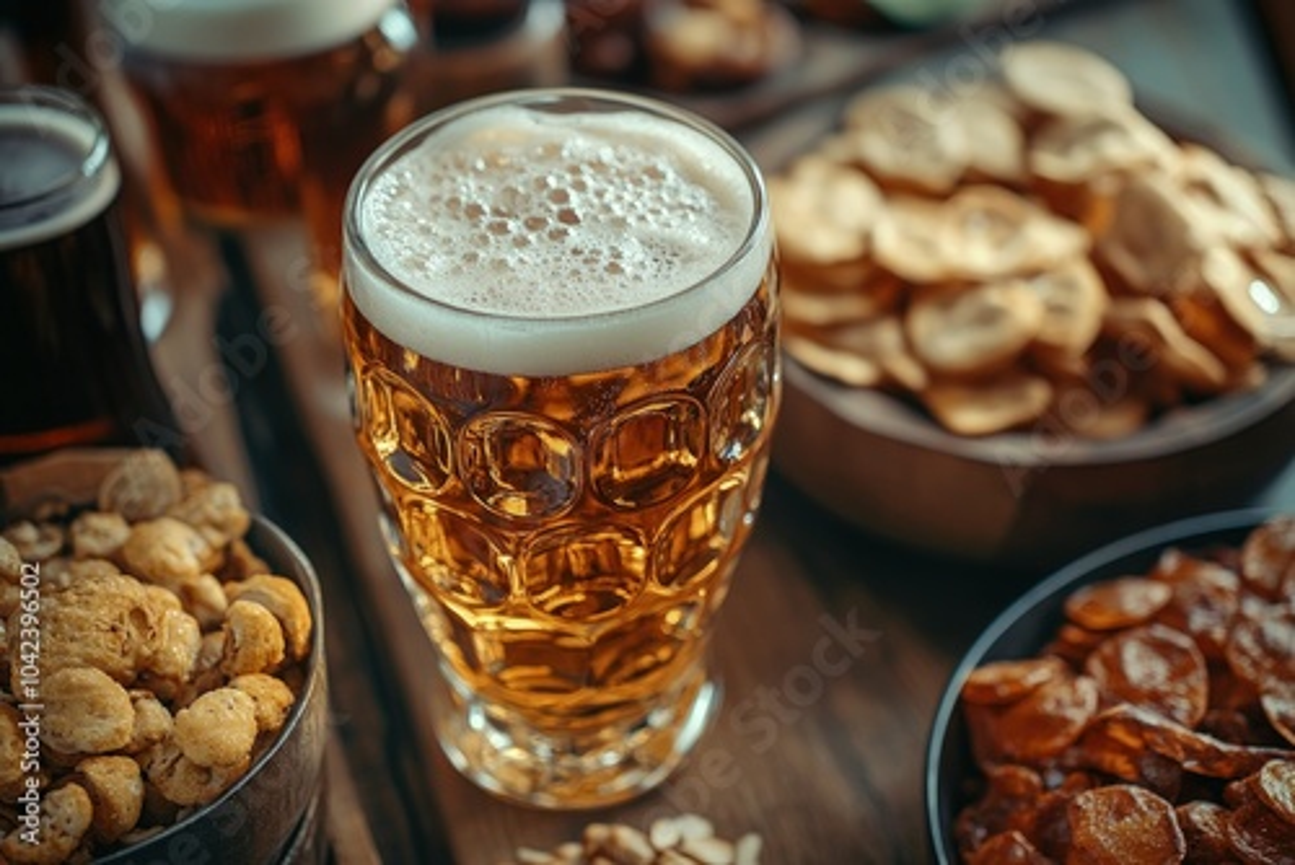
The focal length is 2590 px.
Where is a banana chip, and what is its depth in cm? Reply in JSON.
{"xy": [972, 327], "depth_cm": 63.6}
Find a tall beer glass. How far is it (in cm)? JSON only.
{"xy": [565, 418], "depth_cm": 51.9}
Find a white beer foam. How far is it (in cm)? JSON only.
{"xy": [555, 242], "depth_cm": 53.8}
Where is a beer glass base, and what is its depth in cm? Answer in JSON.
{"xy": [573, 754], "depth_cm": 59.5}
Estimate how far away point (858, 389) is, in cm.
63.4
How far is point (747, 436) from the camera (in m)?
0.551
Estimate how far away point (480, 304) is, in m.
0.522
